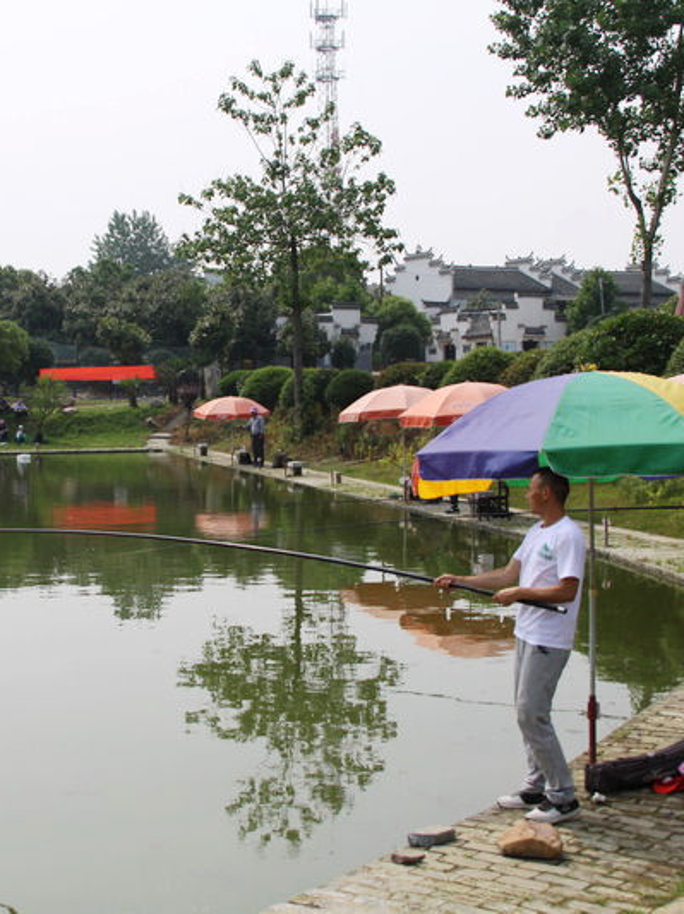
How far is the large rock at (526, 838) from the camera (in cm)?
501.6
